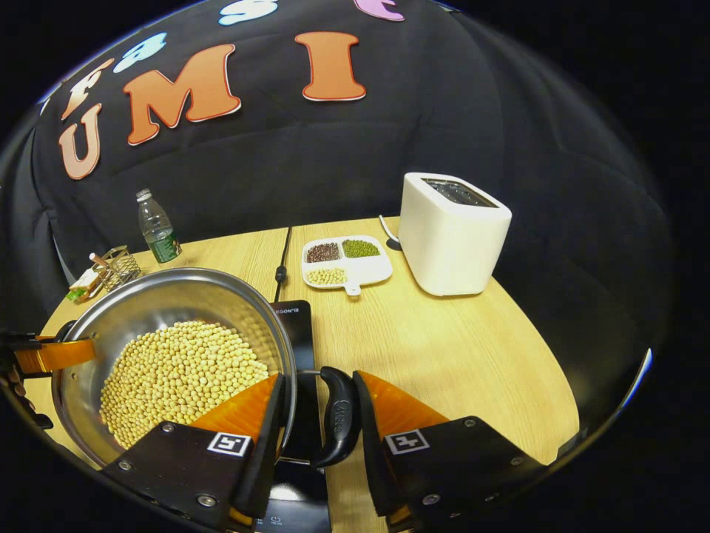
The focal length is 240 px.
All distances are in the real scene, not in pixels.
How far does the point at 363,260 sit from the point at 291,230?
0.797 feet

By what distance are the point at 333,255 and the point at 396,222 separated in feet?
0.744

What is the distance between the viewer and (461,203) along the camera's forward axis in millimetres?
275

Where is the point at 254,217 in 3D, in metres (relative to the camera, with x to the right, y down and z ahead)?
(-0.279, -0.161, 0.622)

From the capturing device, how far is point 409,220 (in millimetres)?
405

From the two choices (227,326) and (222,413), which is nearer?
(222,413)

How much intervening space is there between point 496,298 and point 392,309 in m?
0.184

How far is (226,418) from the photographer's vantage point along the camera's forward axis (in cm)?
7.4

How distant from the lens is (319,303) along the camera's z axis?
0.352m

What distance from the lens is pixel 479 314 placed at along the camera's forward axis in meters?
0.319

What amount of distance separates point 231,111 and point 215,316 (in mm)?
564

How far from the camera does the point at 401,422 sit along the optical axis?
0.264ft

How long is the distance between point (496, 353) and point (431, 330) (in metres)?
0.104

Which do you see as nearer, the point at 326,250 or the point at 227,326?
the point at 227,326

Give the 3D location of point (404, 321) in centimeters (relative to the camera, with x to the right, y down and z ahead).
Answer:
(7.0, 8.5, 31.8)

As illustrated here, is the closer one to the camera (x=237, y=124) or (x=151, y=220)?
(x=151, y=220)

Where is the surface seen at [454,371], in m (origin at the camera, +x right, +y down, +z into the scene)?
(0.125, 0.139, 0.243)

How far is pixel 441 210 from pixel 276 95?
50.8 centimetres

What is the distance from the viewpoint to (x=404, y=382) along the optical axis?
237 millimetres

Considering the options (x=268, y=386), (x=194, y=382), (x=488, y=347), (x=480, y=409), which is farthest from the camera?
(x=488, y=347)

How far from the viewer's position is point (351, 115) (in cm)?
49.0

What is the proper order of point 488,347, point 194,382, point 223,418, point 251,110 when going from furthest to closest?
point 251,110 > point 488,347 > point 194,382 > point 223,418

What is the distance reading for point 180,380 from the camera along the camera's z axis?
14.9 centimetres
